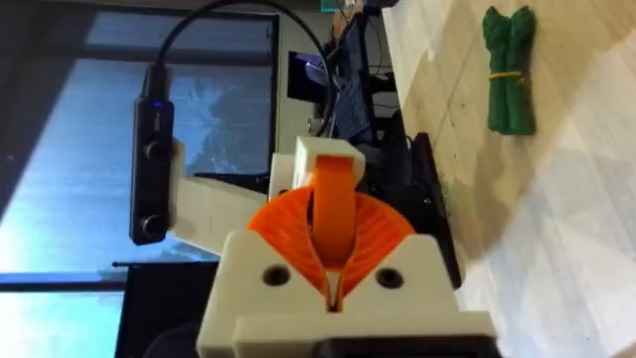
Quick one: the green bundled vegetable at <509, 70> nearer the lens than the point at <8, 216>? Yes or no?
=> yes
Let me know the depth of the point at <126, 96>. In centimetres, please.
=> Depth: 218.1 centimetres.
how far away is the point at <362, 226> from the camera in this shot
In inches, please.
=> About 5.4 inches.
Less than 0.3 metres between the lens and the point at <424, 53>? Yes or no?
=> no
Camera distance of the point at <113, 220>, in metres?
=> I'd say 1.918 metres.
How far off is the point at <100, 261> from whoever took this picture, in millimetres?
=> I'd say 1840 millimetres.
